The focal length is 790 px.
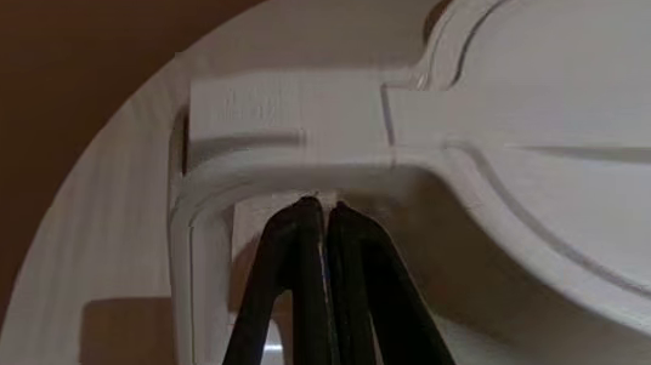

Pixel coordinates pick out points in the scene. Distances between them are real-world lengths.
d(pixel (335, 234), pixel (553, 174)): 2.5 inches.
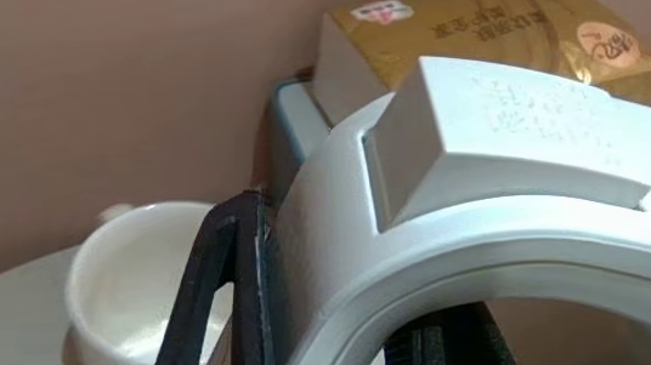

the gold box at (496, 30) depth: 17.4 inches.
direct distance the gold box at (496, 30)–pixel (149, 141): 8.1 inches.
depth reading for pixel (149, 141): 18.8 inches.
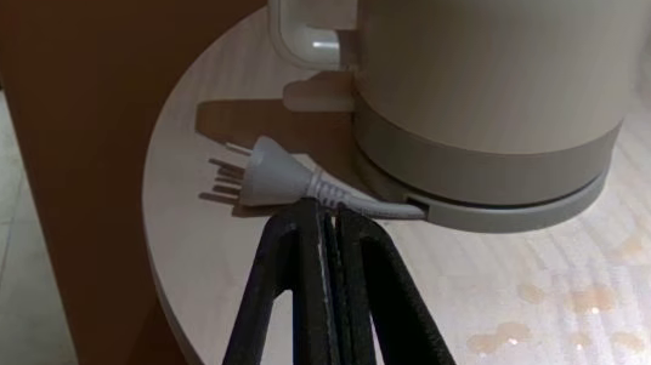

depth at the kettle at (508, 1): 14.3 inches.
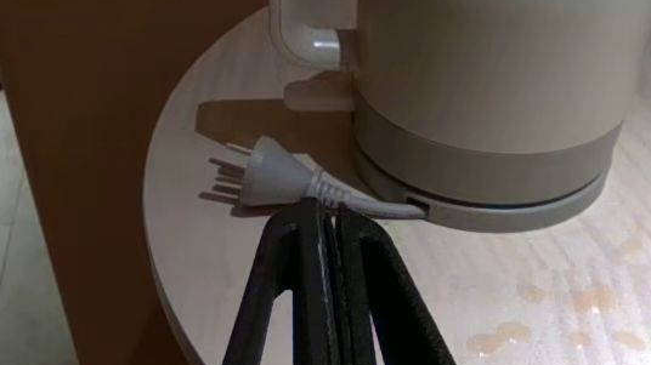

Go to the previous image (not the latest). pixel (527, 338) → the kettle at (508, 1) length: 6.0 inches.
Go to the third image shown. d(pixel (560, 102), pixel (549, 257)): 3.3 inches.
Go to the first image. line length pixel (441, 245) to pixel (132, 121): 11.0 inches.
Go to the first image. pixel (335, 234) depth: 5.5 inches.
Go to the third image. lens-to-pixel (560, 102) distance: 15.3 inches.
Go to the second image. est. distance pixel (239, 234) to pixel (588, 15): 14.6 inches.
